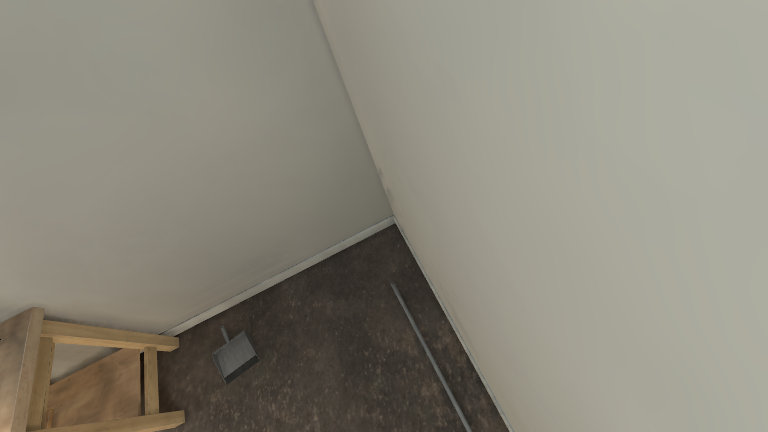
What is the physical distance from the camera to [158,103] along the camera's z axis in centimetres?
94.4

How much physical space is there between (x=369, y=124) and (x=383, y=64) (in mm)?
542

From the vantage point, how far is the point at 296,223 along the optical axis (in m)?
1.725

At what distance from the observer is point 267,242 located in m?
1.752

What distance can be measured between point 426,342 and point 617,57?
185.0 centimetres

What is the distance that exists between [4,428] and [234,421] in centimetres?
95.5

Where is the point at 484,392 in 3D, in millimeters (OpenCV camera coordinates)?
(537, 944, 1620)

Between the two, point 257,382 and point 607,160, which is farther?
point 257,382

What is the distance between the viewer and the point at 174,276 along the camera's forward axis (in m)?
1.643

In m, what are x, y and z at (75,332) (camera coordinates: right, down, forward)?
(-1.554, 0.587, 1.527)

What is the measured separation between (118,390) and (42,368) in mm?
549

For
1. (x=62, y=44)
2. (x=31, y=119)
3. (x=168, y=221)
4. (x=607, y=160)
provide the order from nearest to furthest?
1. (x=607, y=160)
2. (x=62, y=44)
3. (x=31, y=119)
4. (x=168, y=221)

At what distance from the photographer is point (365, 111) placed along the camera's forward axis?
3.218 feet

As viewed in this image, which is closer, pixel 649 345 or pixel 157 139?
pixel 649 345

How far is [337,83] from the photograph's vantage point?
1.146 m

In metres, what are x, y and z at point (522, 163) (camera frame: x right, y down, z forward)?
(0.114, -0.043, 0.250)

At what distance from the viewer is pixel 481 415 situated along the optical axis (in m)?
1.577

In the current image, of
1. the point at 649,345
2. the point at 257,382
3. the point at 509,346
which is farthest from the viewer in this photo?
the point at 257,382

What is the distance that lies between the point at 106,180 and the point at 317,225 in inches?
38.25

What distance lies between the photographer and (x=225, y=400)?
6.135 feet

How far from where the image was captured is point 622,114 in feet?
0.479

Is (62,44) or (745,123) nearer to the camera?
(745,123)

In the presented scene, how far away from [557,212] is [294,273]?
2106 millimetres
